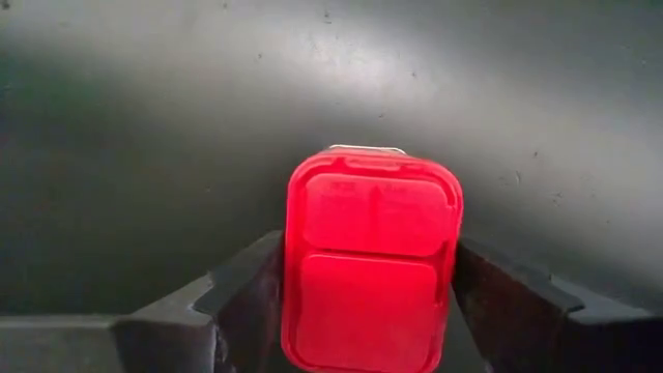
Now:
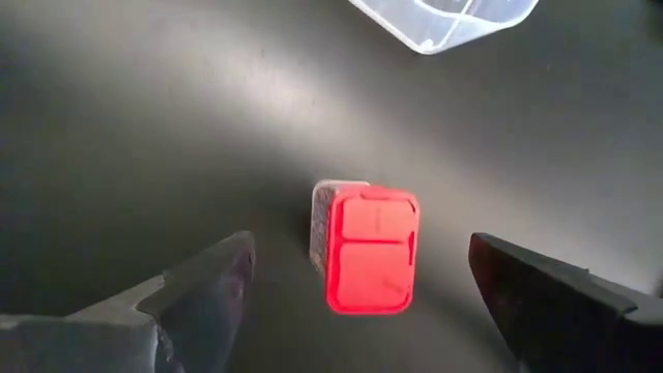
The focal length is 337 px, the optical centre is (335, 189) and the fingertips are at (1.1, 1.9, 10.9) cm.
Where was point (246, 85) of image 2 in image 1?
[311, 63]
